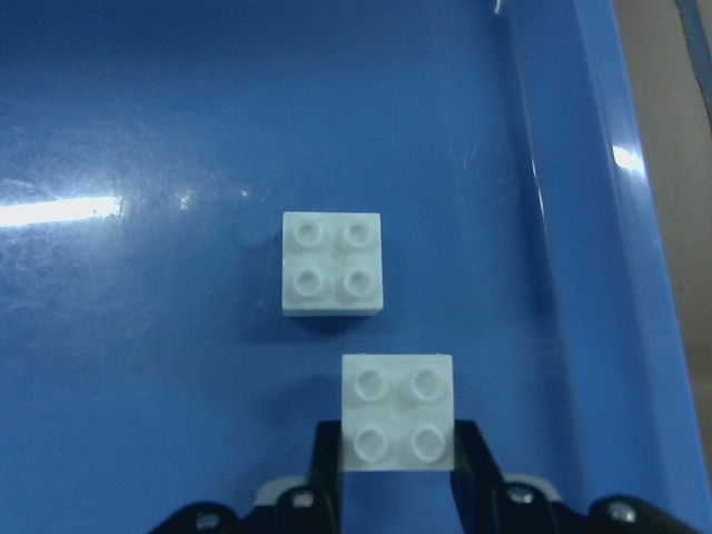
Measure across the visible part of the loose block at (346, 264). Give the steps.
Physical size ≈ 3.1 cm
Edges: (283, 264), (382, 264)
Size in the image = 382 - 283 = 99 px
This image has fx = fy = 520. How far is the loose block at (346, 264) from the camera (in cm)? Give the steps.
Distance = focal length * physical size / size in the image = 520 * 3.1 / 99 = 16.3 cm
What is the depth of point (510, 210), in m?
0.195
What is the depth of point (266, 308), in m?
0.178
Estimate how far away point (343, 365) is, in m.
0.147
